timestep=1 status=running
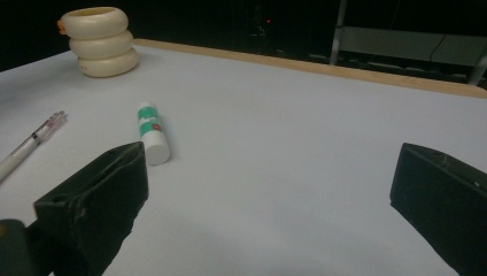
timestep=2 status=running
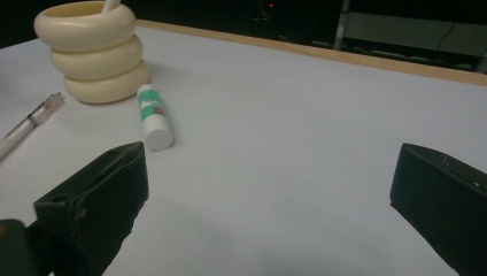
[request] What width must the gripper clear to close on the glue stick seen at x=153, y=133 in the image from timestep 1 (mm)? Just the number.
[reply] 22
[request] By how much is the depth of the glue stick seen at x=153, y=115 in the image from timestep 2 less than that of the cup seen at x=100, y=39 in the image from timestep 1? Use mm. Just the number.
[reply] 158
